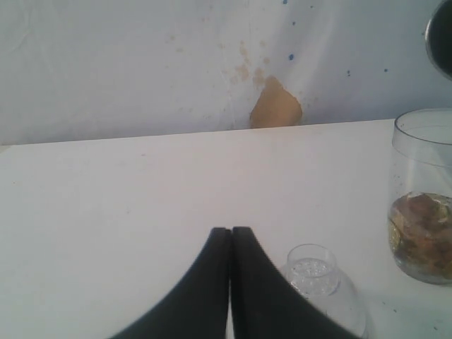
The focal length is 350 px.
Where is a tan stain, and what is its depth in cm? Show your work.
Location: (275, 106)
Endpoints: (257, 102), (299, 102)
Size in pixels = 299 - 257 = 42 px
Actual size ≈ 8.1 cm
Depth = focal length × actual size / size in pixels = 350 × 8.1 / 42 = 67.5 cm
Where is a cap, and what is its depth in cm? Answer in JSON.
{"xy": [319, 279], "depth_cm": 29.1}
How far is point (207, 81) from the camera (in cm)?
67.4
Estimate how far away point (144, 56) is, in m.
0.65
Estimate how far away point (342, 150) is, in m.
0.59
